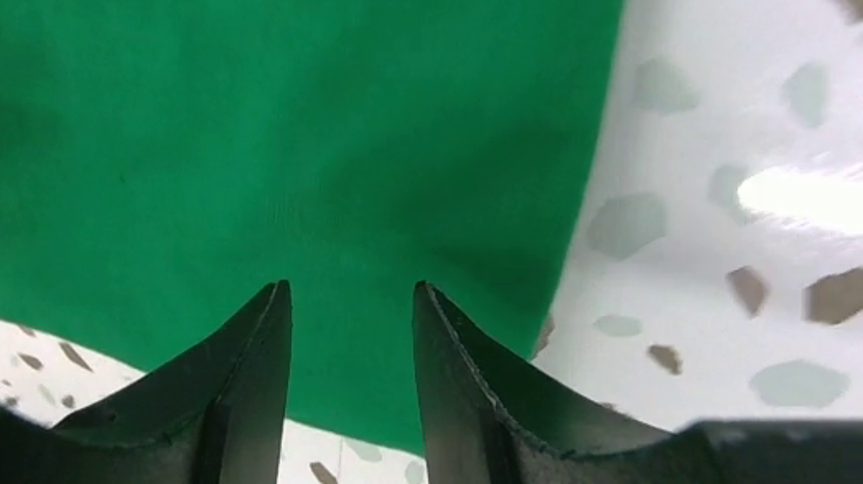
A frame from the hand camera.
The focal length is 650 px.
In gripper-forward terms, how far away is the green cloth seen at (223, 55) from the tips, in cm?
Estimated 6.3 centimeters.

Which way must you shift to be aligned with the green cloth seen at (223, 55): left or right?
Left!

